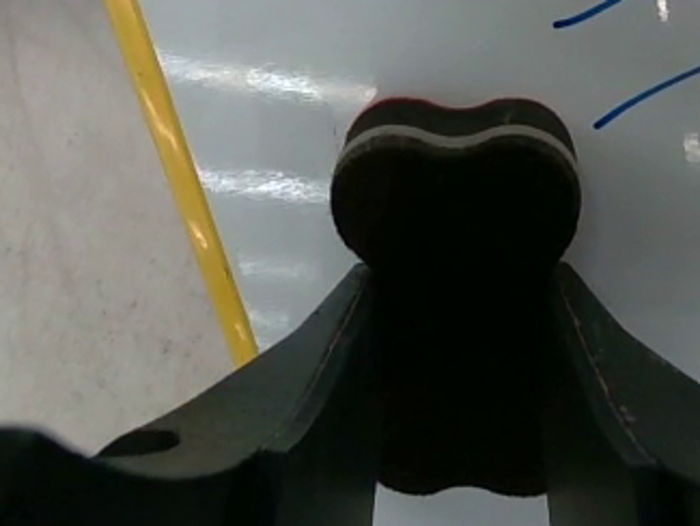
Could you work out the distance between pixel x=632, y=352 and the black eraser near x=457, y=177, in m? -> My estimate is 0.040 m.
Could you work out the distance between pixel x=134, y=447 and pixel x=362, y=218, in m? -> My estimate is 0.063 m.
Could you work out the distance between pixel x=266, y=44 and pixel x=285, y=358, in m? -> My estimate is 0.062 m.
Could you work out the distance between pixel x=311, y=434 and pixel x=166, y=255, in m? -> My estimate is 0.204 m.
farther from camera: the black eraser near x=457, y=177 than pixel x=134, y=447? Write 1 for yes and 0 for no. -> 1
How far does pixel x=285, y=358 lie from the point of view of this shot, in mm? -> Depth: 103 mm.
